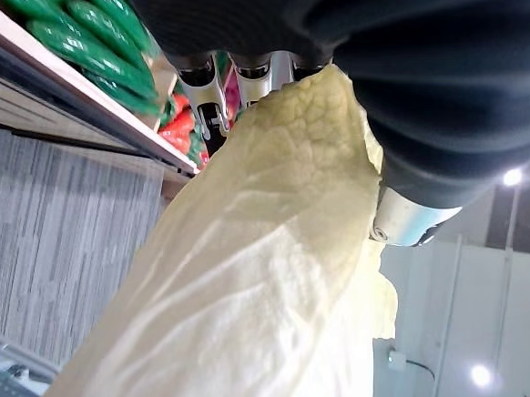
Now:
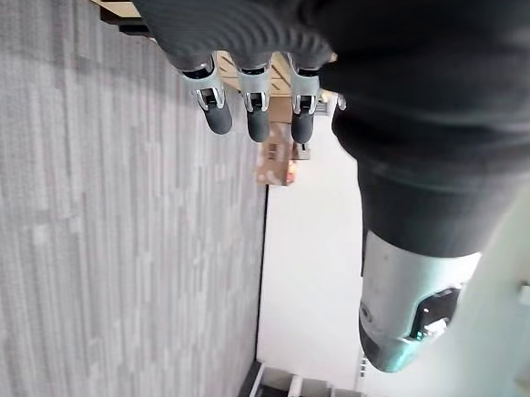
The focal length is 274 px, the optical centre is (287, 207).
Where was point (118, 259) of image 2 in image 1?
out of view
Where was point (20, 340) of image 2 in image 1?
out of view
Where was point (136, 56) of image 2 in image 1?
[26, 155]
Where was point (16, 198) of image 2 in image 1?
out of view
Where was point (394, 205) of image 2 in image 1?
on the gripper
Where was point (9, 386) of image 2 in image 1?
out of view
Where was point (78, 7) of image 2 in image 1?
out of view
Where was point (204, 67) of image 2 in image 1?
on the gripper
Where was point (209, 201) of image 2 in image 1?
[92, 291]
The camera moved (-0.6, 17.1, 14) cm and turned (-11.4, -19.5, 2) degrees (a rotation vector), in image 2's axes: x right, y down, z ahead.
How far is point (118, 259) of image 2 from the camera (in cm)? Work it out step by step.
In image 1: out of view, so can't triangulate
Depth ≈ 96.6 cm
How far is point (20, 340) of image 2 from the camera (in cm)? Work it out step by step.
In image 1: out of view, so can't triangulate
Depth ≈ 70.1 cm
